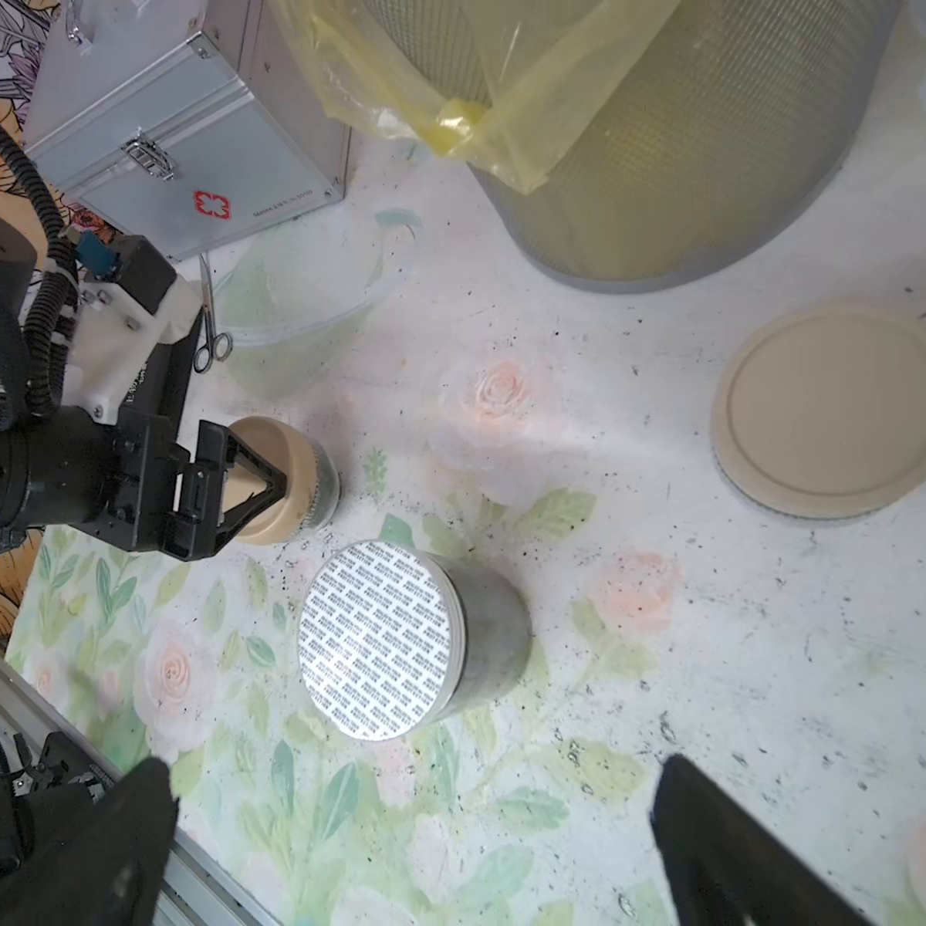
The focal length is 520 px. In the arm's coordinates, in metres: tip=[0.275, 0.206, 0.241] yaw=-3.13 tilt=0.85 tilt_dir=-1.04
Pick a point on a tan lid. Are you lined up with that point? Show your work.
Tan lid: at (839, 407)
Spot straight below the gripper: (621, 678)
Error right in the image ≈ 0.102 m
Error up in the image ≈ 0.106 m
Image right, in the arm's axes = (cos(yaw), sin(yaw)) = (cos(-3.13), sin(-3.13)) = (-1.000, -0.012)
Image up, in the arm's axes = (-sin(yaw), cos(yaw)) = (0.012, -1.000)
Move = error right × image right + error up × image up = 0.102 × (-1.000, -0.012) + 0.106 × (0.012, -1.000) = (-0.101, -0.107) m
Target = tip + move = (0.275, 0.206) + (-0.101, -0.107) = (0.174, 0.099) m
Distance to move = √((-0.101)² + (-0.107)²) = 0.147 m
Lined up (within 0.02 m)? 0.147 ≥ 0.02, so no
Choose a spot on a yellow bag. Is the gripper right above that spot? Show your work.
Yellow bag: at (557, 49)
Spot straight below the gripper: (621, 678)
Error right in the image ≈ 0.026 m (measured in the arm's xy plane; from this camera angle, the point appears left of the landing spot)
Error up in the image ≈ 0.191 m
Image right, in the arm's axes = (cos(yaw), sin(yaw)) = (cos(-3.13), sin(-3.13)) = (-1.000, -0.012)
Image up, in the arm's axes = (-sin(yaw), cos(yaw)) = (0.012, -1.000)
Move = error right × image right + error up × image up = 0.026 × (-1.000, -0.012) + 0.191 × (0.012, -1.000) = (-0.024, -0.191) m
Target = tip + move = (0.275, 0.206) + (-0.024, -0.191) = (0.251, 0.015) m
Distance to move = √((-0.024)² + (-0.191)²) = 0.193 m
Lined up (within 0.02 m)? 0.193 ≥ 0.02, so no
